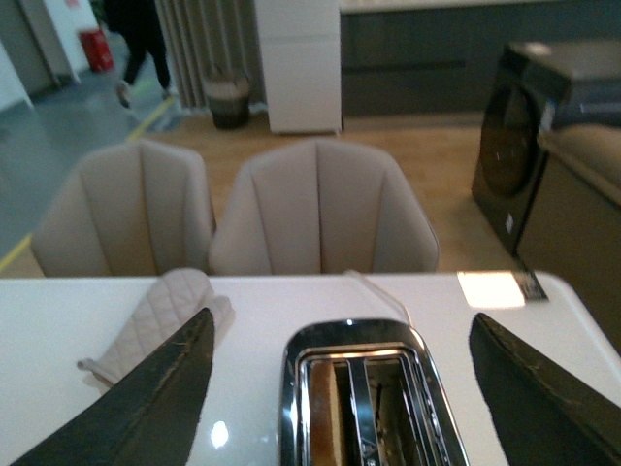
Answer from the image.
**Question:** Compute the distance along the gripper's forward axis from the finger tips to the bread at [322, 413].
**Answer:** Roughly 14.3 cm ahead of the tips.

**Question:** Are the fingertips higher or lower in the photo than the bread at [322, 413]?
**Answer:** The fingertips are higher in the photo.

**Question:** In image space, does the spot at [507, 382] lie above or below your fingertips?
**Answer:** In the frame, the spot at [507, 382] is below the fingertips.

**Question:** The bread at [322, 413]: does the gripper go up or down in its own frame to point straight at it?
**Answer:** Go down.

